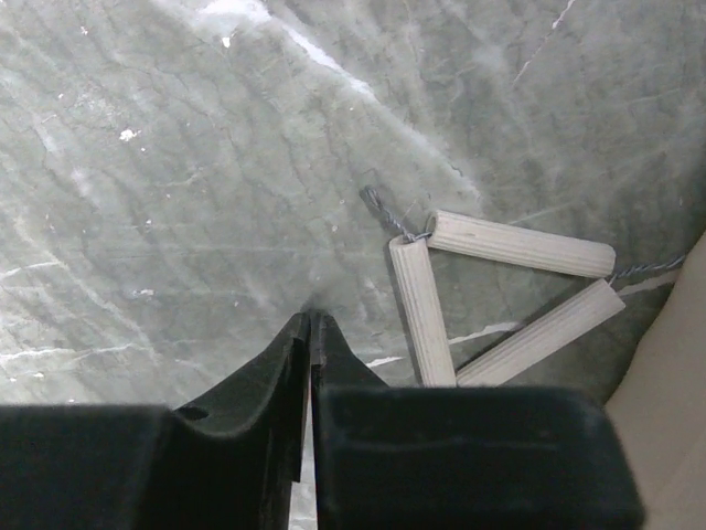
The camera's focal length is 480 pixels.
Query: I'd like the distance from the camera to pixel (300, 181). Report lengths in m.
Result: I'd estimate 0.132 metres.
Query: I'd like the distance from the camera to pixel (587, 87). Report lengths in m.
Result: I'd estimate 0.128 metres.
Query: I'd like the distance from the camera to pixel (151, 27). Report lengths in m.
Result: I'd estimate 0.113 metres.
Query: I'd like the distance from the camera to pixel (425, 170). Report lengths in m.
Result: I'd estimate 0.134 metres.
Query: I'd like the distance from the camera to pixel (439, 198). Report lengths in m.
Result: I'd estimate 0.138 metres.
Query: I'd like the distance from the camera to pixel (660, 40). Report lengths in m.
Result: I'd estimate 0.124 metres.
